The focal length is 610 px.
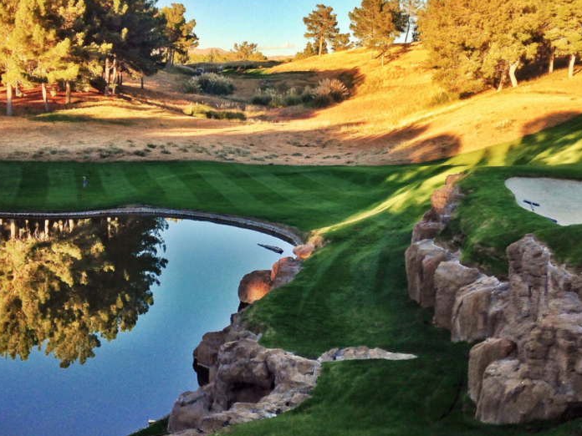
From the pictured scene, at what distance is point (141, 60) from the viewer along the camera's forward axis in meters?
55.1

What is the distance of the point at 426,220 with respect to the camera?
598 inches

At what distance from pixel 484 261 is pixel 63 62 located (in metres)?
39.1

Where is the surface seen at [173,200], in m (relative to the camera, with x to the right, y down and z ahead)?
(-5.42, -0.83, 28.08)

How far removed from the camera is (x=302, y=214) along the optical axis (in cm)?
2493

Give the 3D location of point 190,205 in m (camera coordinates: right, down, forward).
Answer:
(-4.51, -0.55, 27.25)

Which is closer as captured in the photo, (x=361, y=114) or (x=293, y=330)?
(x=293, y=330)

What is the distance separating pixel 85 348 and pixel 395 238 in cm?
876

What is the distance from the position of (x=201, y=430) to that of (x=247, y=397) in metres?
1.71

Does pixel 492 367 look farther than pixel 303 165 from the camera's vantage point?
No

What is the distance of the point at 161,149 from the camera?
38821 millimetres

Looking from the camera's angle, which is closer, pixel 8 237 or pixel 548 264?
pixel 548 264

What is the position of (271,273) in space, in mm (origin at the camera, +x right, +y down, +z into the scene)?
(-560, 1561, 17340)

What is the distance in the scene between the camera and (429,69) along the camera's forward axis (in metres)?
69.8

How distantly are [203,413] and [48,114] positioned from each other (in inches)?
1594

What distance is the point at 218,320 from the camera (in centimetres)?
1664

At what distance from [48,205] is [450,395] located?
23.8 metres

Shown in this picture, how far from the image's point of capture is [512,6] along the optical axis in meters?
49.8

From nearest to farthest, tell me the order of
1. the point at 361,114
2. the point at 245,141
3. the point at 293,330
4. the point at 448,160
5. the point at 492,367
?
the point at 492,367 → the point at 293,330 → the point at 448,160 → the point at 245,141 → the point at 361,114

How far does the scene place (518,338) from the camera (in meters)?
7.26

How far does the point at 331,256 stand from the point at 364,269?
1.65 meters

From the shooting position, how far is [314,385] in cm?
919

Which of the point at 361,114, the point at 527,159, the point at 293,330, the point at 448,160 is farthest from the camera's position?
the point at 361,114
